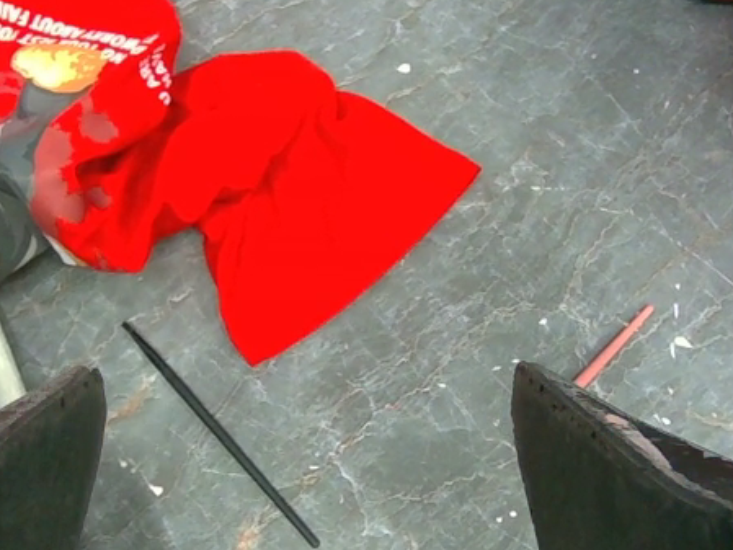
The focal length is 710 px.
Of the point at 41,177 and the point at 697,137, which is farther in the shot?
the point at 697,137

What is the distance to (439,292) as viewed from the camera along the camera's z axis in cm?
39.3

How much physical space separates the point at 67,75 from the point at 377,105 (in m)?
0.179

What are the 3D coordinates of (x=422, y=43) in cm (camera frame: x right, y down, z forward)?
(3.4, -14.5, 44.9)

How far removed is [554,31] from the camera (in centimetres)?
44.5

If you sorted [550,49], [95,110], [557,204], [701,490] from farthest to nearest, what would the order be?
1. [550,49]
2. [557,204]
3. [95,110]
4. [701,490]

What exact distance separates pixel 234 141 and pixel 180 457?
0.572ft

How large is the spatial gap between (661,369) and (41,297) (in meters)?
0.349

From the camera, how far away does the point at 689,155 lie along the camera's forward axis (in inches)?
16.14

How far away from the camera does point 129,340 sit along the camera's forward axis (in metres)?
0.397

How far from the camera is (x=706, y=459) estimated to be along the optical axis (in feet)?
0.314

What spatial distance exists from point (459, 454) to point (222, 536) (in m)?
0.129

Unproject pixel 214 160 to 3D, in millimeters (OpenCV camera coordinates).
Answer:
(-82, -62, 378)

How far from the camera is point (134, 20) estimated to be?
0.399 m

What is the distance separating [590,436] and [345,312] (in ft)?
0.946

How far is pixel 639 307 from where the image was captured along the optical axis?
38.2 cm

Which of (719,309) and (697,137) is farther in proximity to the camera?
(697,137)

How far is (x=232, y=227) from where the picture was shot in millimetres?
396

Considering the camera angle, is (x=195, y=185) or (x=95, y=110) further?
(x=195, y=185)

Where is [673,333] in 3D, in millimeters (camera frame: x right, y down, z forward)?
(158, 31, 376)

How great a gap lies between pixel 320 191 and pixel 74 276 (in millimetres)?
157

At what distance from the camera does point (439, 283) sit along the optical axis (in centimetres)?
39.5

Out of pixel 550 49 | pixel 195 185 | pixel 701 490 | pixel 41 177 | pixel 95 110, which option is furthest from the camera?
pixel 550 49
